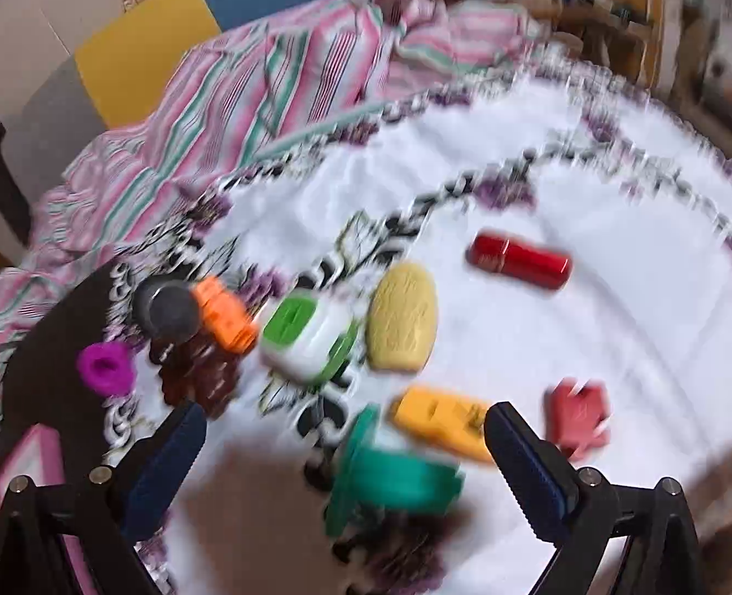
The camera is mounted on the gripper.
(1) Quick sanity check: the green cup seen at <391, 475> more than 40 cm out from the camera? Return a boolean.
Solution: False
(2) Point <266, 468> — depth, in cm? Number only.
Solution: 18.6
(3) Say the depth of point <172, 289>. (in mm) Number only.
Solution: 218
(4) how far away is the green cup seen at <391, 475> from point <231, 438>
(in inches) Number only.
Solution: 4.7
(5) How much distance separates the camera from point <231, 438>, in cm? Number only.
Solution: 20.1
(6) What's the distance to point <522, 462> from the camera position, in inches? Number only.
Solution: 3.1
